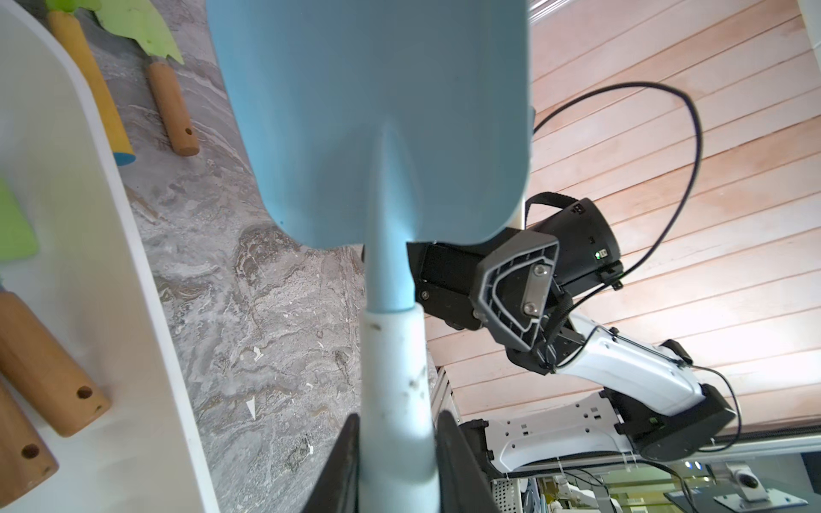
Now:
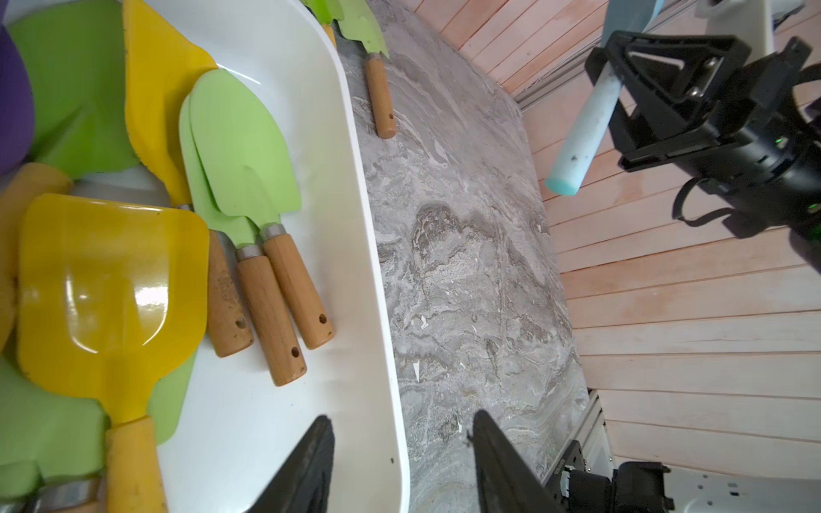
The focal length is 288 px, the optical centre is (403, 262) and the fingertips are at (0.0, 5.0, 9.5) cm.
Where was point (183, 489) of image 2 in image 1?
out of view
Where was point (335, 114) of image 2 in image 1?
[81, 134]
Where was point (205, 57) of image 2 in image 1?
out of view
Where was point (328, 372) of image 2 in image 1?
[105, 455]
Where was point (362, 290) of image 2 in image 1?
[144, 347]
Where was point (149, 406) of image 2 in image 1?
out of view
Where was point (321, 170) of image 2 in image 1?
[70, 206]
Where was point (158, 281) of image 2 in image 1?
out of view
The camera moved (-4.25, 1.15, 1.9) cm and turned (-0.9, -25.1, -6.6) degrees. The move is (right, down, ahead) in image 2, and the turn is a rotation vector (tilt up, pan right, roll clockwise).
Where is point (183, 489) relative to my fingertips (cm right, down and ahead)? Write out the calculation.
In image 1: out of view, so can't triangulate
Depth by eye: about 15.9 cm
Right of the camera: about -12.2 cm
Down from the camera: about 11.8 cm
Offset = (right, down, depth) - fingertips = (-12.2, 11.8, 15.9) - (0.0, 5.0, 9.5) = (-12.2, 6.8, 6.4) cm
Between the fingers? no
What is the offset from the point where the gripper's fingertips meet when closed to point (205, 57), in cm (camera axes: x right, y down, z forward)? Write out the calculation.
In image 1: out of view, so can't triangulate
Depth by eye: about 18.9 cm
Right of the camera: about -13.0 cm
Down from the camera: about -12.6 cm
Offset = (right, down, depth) - fingertips = (-13.0, -12.6, 18.9) - (0.0, 5.0, 9.5) = (-13.0, -17.6, 9.4) cm
Between the fingers? no
